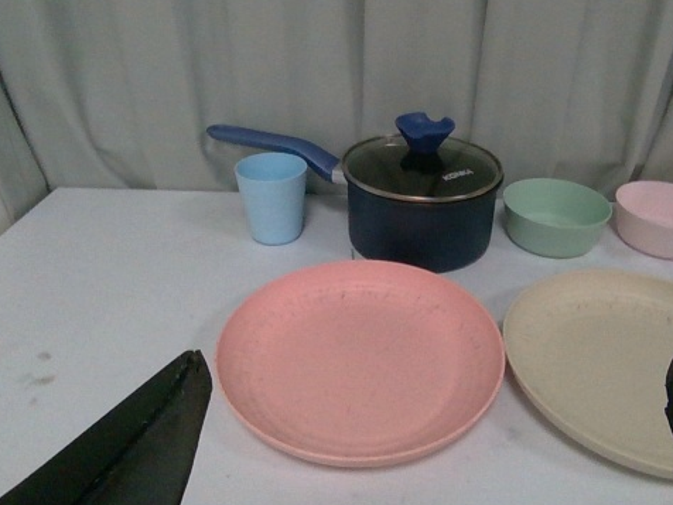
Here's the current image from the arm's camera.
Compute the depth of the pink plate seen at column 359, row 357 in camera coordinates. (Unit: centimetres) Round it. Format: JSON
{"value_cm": 47}
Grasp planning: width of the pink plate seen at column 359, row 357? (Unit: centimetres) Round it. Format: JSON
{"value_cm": 22}
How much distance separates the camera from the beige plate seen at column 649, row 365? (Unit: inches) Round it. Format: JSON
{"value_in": 18}
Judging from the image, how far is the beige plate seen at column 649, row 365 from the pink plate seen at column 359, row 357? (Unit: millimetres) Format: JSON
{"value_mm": 239}
